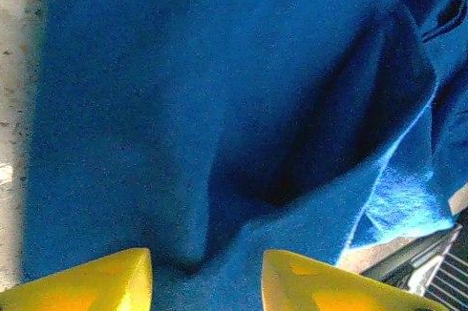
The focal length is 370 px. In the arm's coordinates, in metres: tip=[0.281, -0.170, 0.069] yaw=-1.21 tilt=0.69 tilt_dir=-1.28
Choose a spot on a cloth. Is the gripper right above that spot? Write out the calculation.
Cloth: at (270, 74)
Where the gripper would land: (120, 181)
Error right in the picture ≈ 0.075 m
Error up in the picture ≈ 0.018 m
Picture right, in the arm's axes = (cos(yaw), sin(yaw)) = (cos(-1.21), sin(-1.21)) = (0.353, -0.936)
Picture up, in the arm's axes = (-sin(yaw), cos(yaw)) = (0.936, 0.353)
Move = error right × picture right + error up × picture up = 0.075 × (0.353, -0.936) + 0.018 × (0.936, 0.353) = (0.043, -0.064) m
New position = tip + move = (0.281, -0.170) + (0.043, -0.064) = (0.324, -0.234) m
Distance to move = √(0.043² + (-0.064)²) = 0.077 m
Lined up (within 0.02 m)? 0.077 ≥ 0.02, so no
